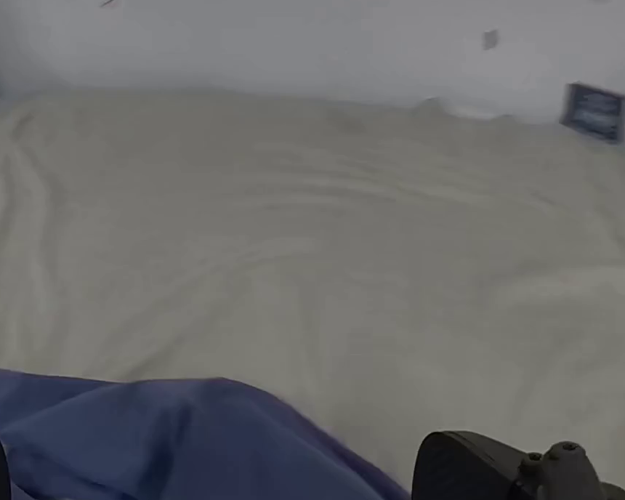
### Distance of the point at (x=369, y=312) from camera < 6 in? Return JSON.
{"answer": false}

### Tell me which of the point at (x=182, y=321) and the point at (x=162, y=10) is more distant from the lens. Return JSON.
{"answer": "point at (x=162, y=10)"}

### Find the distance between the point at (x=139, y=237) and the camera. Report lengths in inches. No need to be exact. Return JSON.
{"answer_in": 17}

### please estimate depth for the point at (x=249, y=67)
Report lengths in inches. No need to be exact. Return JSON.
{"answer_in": 38}

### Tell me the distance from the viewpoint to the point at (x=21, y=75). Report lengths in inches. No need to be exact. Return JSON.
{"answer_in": 42}

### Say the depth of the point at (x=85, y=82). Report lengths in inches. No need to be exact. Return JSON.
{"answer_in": 42}

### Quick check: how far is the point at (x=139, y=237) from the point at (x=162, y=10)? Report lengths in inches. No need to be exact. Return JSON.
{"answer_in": 31}

